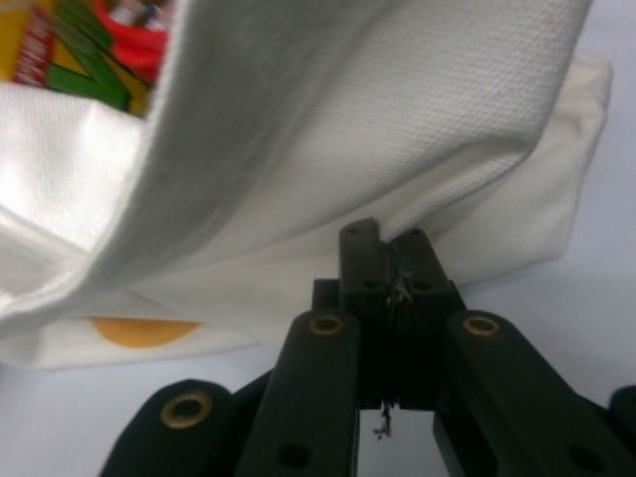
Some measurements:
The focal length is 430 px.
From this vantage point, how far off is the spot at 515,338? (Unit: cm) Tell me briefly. Along the camera's viewing axis, the spot at 515,338 is 7 cm out.
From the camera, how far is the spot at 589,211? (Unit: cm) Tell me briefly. From where the picture was taken, the spot at 589,211 is about 14 cm away.
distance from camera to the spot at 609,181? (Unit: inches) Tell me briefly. Relative to the camera, the spot at 609,181 sits at a depth of 6 in.
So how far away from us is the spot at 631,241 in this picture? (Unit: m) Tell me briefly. Seen from the camera, the spot at 631,241 lies at a depth of 0.13 m.
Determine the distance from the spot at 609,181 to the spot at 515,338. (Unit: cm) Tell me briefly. From the spot at 609,181 to the spot at 515,338 it is 11 cm.
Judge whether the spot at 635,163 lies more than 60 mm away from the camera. Yes
